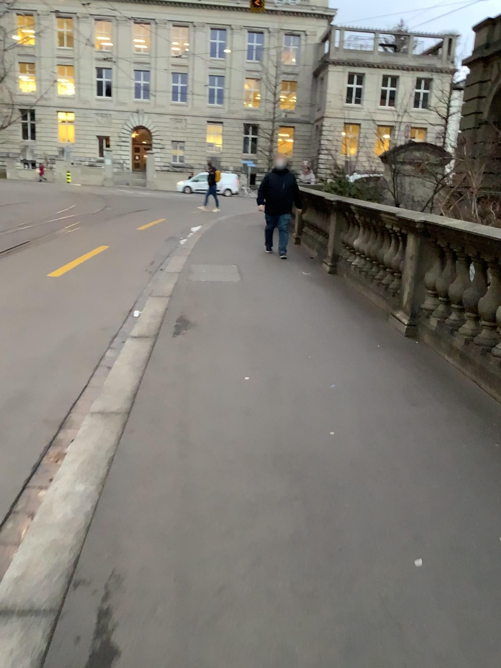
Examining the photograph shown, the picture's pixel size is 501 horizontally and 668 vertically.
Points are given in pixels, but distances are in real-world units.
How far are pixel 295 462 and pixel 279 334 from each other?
2181 millimetres

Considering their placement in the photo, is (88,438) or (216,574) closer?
(216,574)

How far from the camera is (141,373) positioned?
3965mm

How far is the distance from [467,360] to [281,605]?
8.71 feet

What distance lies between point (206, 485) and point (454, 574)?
1.11m

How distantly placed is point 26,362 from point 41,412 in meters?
0.98

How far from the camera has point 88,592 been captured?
6.35ft

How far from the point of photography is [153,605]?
6.10 feet

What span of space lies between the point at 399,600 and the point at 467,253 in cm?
295

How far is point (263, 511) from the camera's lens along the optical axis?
2.40 m

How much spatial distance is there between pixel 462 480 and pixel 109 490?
167 centimetres

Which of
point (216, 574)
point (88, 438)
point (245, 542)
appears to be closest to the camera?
point (216, 574)

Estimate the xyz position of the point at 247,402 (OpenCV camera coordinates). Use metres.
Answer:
(-0.01, 0.48, 3.49)

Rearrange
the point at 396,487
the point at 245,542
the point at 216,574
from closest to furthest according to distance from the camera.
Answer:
the point at 216,574 < the point at 245,542 < the point at 396,487

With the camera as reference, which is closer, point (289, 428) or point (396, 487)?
point (396, 487)

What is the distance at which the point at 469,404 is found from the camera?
3545 mm

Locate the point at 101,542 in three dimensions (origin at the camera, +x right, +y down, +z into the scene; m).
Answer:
(-0.58, 0.86, 2.18)

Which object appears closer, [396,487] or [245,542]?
[245,542]

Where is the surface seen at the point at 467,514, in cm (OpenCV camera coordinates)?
(95, 82, 241)

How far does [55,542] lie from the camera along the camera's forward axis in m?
2.18

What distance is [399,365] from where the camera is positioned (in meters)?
4.19

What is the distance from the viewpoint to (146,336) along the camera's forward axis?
4797 mm

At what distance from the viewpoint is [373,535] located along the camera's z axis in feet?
7.40
